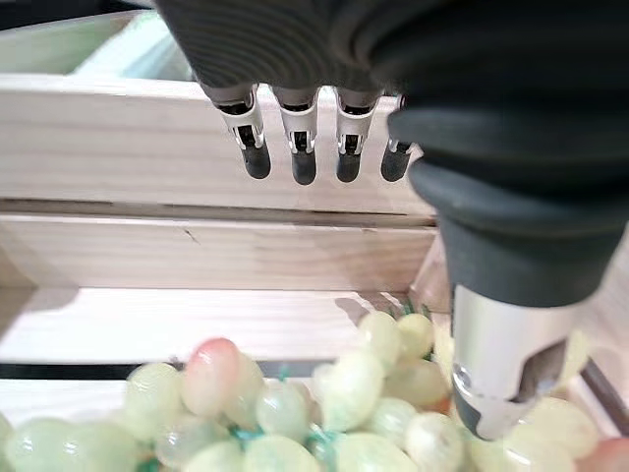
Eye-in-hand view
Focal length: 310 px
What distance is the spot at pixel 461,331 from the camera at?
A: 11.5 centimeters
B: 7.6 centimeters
B
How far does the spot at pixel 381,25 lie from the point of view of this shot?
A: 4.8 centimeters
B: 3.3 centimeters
A
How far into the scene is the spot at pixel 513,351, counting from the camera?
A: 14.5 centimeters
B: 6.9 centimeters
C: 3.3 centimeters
B
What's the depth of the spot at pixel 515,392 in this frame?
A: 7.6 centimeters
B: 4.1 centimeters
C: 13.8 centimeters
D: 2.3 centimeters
A
